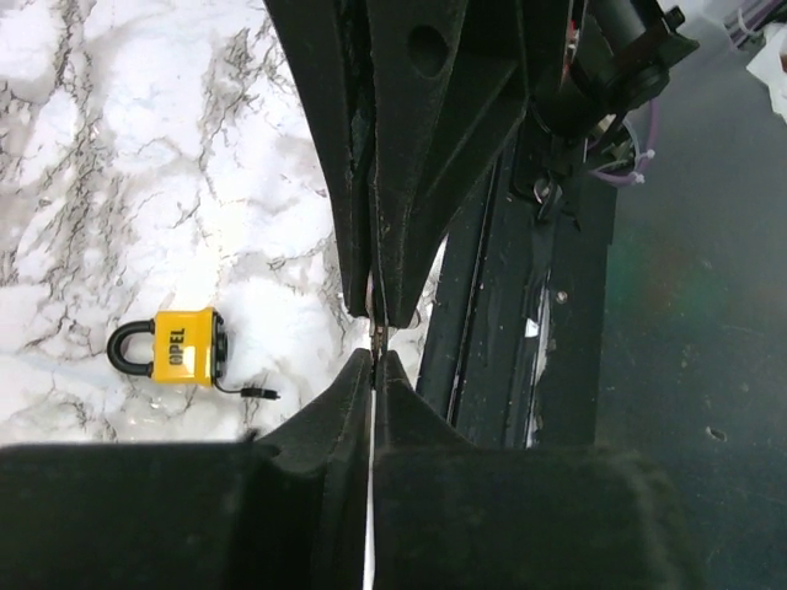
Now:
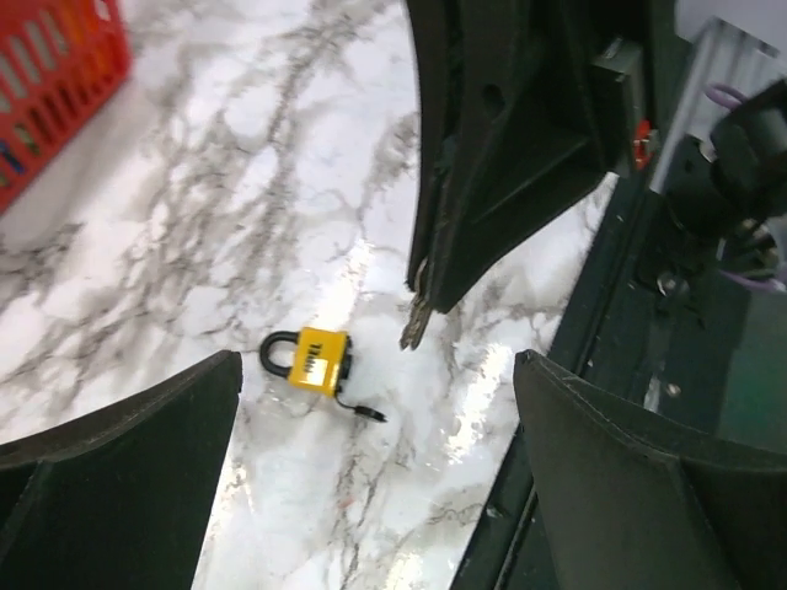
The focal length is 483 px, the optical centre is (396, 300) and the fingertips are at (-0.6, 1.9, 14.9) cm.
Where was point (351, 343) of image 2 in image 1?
[221, 319]
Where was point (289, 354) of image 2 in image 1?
[147, 347]
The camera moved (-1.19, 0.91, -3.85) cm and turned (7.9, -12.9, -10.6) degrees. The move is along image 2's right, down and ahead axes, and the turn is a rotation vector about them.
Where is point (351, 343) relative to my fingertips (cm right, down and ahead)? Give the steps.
Same point in image 1: (221, 319)
Lens distortion: small
Without the rotation = (221, 319) rotated by (-7.9, 12.9, 10.6) degrees = (328, 362)
Shift in x = 328 - 351 = -23 px
Pixels from centre = 328 - 396 = -68 px
Depth = (focal length · move right - pixels from centre · move ahead) / shift = (483 · (-1.19) - (-68) · (-3.85)) / (-23) = (-574.77 - 261.8) / (-23) = -836.57 / (-23) = 36.4 cm
Right of the camera = (x - centre x) · depth / focal length = (351 - 396) · 36.4 / 483 = -3.4 cm
Down from the camera = (y - centre y) · depth / focal length = (343 - 300) · 36.4 / 483 = 3.2 cm
From the fingertips = (right, down, depth) - fingertips = (-3.4, 3.2, 36.4) - (-0.6, 1.9, 14.9) = (-2.8, 1.3, 21.5) cm
Would the fingertips close on that exact spot? no
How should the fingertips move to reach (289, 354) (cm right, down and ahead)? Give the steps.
Same point in image 1: (147, 347)
Lens distortion: small
Without the rotation = (147, 347) rotated by (-7.9, 12.9, 10.6) degrees = (259, 374)
Shift in x = 259 - 289 = -30 px
Pixels from centre = 259 - 396 = -137 px
Depth = (focal length · move right - pixels from centre · move ahead) / shift = (483 · (-1.19) - (-137) · (-3.85)) / (-30) = (-574.77 - 527.45) / (-30) = -1102.22 / (-30) = 36.7 cm
Right of the camera = (x - centre x) · depth / focal length = (289 - 396) · 36.7 / 483 = -8.1 cm
Down from the camera = (y - centre y) · depth / focal length = (354 - 300) · 36.7 / 483 = 4.1 cm
From the fingertips = (right, down, depth) - fingertips = (-8.1, 4.1, 36.7) - (-0.6, 1.9, 14.9) = (-7.5, 2.2, 21.8) cm
Would the fingertips close on that exact spot? no
